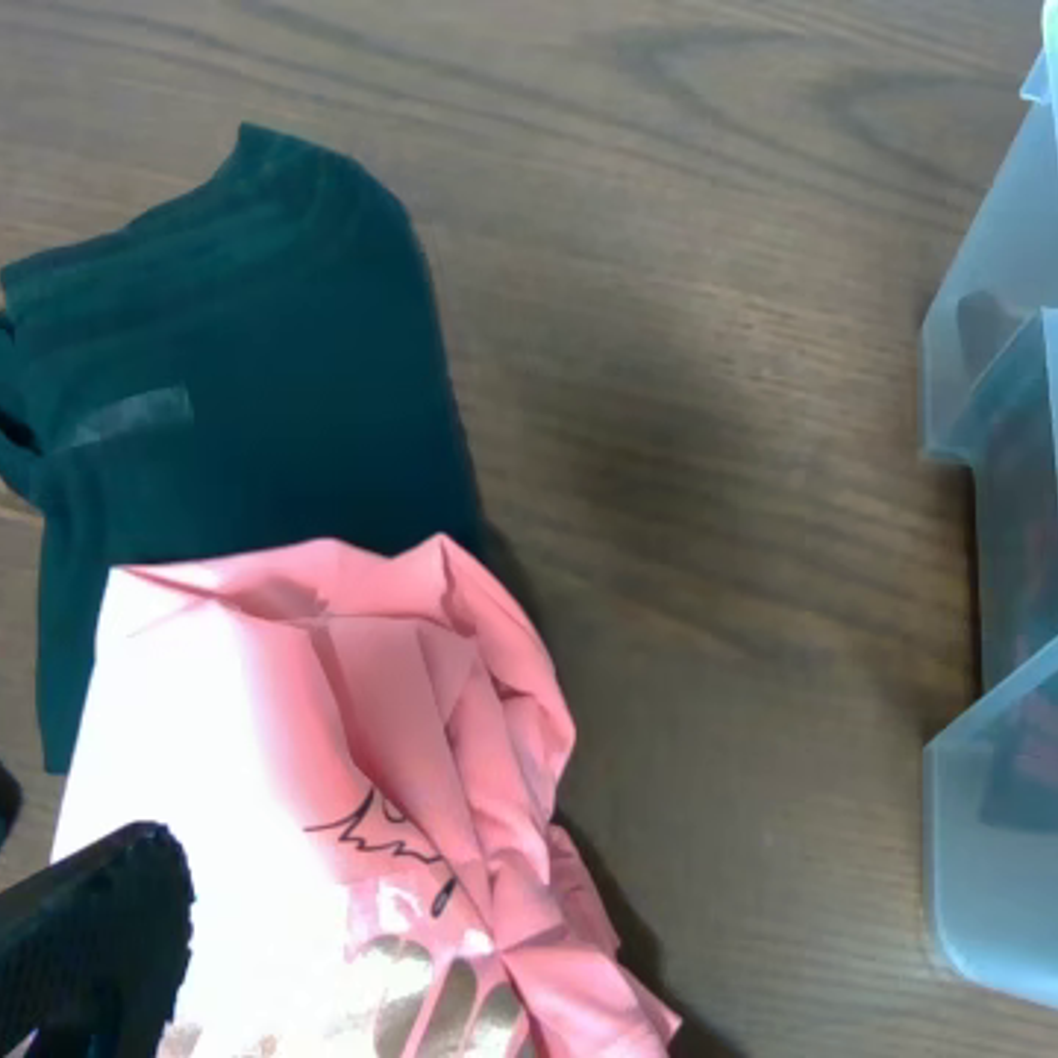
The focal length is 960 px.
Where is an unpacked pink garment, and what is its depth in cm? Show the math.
Position in the image: (327, 721)
Edge pixels: (62, 805), (552, 796)
Size in the image = √((552 - 62)² + (805 - 796)²) = 490 px
Physical size ≈ 11.5 cm
Distance from the camera = focal length × physical size / size in the image = 960 × 11.5 / 490 = 22.5 cm
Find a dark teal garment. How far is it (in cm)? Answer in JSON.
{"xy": [201, 365], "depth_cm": 28.4}
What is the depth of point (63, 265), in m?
0.295
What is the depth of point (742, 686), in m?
0.300
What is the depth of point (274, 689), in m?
0.211
